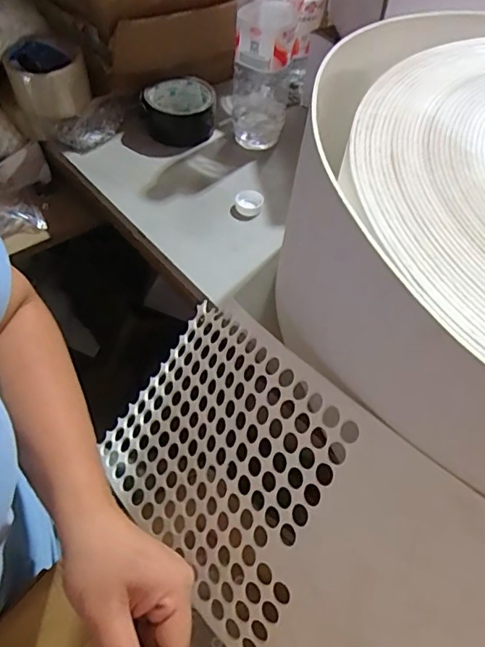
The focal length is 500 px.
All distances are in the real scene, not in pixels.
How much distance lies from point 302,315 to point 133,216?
0.268 meters

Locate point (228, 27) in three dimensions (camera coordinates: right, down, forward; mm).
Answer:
(-19, -402, 686)

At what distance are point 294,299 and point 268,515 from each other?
16.8 centimetres

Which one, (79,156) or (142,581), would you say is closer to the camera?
(142,581)

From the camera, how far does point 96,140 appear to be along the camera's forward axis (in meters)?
0.654

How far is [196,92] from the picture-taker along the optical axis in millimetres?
691

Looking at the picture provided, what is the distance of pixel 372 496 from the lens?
313 mm

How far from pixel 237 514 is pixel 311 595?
7.8 cm

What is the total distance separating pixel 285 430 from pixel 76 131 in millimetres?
491

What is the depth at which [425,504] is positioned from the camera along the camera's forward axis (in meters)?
0.291

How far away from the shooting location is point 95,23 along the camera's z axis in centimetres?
62.5

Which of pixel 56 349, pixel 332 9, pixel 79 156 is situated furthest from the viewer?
pixel 332 9

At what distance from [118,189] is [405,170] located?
381mm

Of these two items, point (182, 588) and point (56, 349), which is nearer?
point (182, 588)

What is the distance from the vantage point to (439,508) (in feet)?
0.937

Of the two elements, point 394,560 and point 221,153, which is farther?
point 221,153

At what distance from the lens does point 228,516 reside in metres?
0.382

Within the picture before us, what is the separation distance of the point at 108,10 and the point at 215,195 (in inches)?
10.24

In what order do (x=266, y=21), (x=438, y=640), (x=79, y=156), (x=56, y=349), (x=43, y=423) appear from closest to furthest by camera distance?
(x=438, y=640), (x=43, y=423), (x=56, y=349), (x=266, y=21), (x=79, y=156)

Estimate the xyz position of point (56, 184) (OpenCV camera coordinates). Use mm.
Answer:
(-256, -190, 693)

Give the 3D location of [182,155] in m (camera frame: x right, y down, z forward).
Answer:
(-0.079, -0.218, 0.658)

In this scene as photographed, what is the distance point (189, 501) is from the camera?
0.415 meters

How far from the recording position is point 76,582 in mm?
297
